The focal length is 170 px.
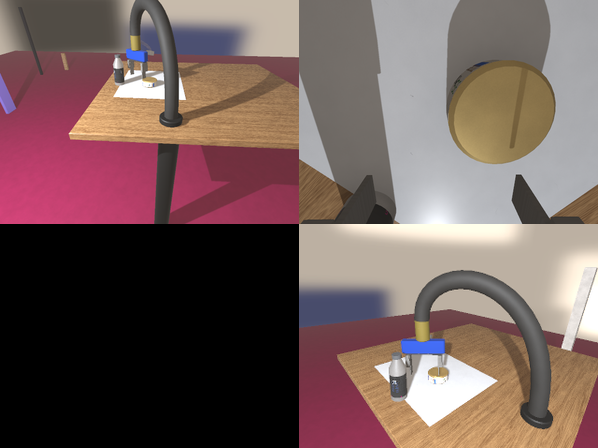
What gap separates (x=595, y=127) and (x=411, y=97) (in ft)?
0.63

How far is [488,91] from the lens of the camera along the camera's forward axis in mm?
117

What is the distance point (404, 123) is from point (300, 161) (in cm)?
10.9

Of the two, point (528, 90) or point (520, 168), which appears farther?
point (520, 168)

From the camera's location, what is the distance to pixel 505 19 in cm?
13.6

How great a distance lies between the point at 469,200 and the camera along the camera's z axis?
0.626ft

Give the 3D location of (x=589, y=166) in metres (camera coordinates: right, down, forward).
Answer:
(0.162, 0.062, 0.188)

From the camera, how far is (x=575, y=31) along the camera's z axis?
0.468ft

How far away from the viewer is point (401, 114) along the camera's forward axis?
154 mm

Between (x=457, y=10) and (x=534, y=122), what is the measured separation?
4.21 inches

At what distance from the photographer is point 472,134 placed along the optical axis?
0.416 feet

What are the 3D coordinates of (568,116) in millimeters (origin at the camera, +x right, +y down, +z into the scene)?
(121, 5, 167)

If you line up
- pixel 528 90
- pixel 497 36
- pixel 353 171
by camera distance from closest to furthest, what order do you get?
pixel 528 90
pixel 497 36
pixel 353 171

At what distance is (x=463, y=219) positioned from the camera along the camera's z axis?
0.20m

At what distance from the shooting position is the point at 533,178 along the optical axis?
0.616 feet

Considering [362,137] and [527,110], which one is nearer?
[527,110]

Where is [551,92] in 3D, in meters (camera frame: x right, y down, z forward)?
(0.076, -0.014, 0.122)

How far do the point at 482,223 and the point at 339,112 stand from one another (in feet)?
0.67

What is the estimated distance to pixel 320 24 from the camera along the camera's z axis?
0.13m

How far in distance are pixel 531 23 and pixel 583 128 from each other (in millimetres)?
121

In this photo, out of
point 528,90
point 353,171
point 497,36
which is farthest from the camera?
point 353,171

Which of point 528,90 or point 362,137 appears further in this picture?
point 362,137

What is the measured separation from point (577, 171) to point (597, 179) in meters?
0.03
